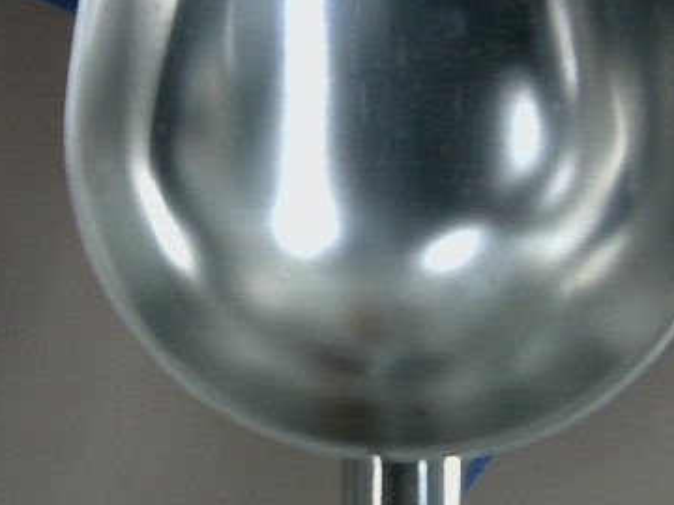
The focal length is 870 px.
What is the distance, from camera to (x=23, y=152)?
0.353 meters

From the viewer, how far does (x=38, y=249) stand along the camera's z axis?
37.5 centimetres

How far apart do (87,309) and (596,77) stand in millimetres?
305

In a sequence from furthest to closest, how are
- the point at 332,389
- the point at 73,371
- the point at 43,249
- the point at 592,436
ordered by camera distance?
the point at 592,436, the point at 73,371, the point at 43,249, the point at 332,389

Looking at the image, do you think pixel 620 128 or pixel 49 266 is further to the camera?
pixel 49 266

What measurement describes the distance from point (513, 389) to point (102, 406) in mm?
329

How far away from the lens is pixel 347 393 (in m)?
0.125

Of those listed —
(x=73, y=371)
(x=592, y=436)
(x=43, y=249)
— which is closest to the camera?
(x=43, y=249)

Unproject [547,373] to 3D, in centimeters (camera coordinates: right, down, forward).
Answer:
(3.1, 1.8, 12.7)

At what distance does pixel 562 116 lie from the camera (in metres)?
0.132

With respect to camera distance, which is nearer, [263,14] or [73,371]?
[263,14]

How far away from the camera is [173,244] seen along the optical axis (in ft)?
0.418

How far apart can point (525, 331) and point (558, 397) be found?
0.011 metres

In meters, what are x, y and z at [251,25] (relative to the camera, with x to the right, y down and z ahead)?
(-0.013, -0.035, 0.133)

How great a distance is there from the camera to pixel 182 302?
0.128 meters

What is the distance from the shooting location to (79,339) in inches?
15.72

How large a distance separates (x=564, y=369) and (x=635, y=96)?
0.044m

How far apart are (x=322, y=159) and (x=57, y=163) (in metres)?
0.255

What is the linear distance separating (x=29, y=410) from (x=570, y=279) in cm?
34.6

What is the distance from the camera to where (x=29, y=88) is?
0.340 metres

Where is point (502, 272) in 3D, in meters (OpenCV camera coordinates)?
(0.024, 0.003, 0.127)

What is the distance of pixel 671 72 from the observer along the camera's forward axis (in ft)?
0.442

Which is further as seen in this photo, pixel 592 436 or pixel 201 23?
pixel 592 436
